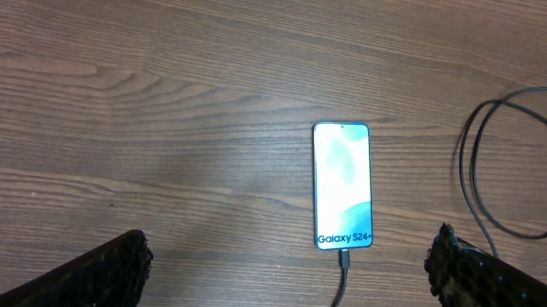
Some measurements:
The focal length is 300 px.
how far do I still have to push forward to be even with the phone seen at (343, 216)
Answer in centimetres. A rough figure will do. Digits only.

22

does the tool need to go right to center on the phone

yes

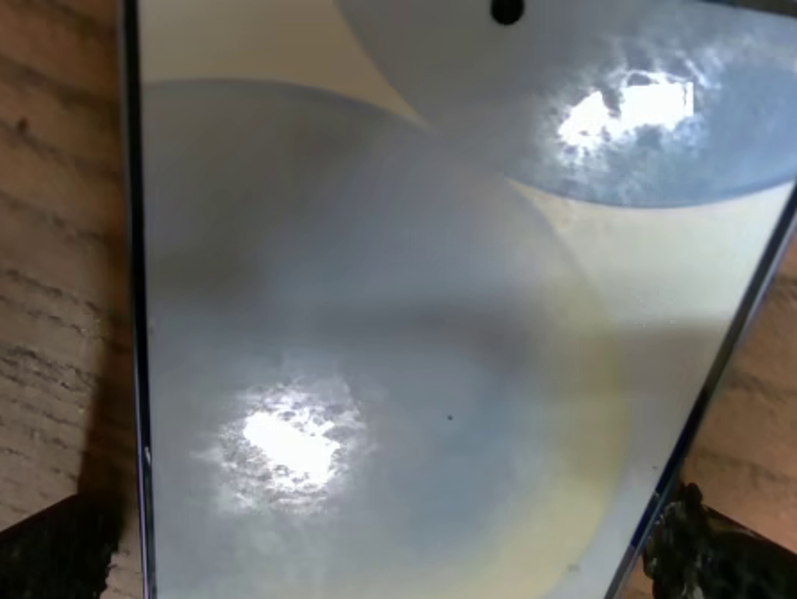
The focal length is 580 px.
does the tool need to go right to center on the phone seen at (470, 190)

yes

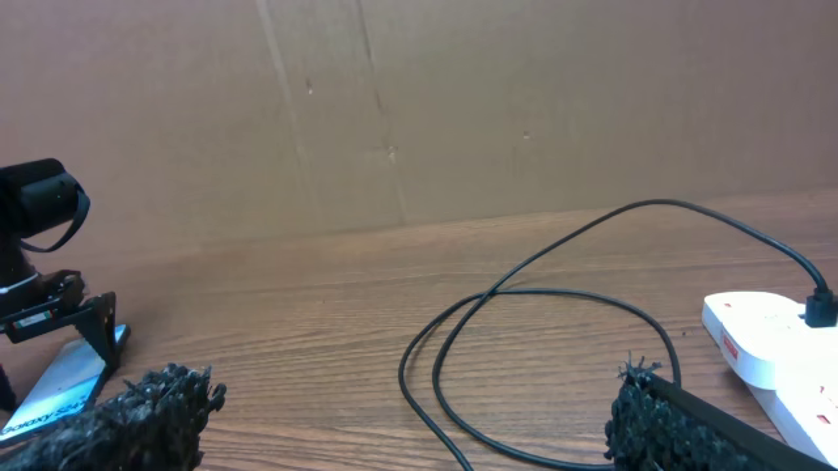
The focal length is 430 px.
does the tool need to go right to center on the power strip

yes

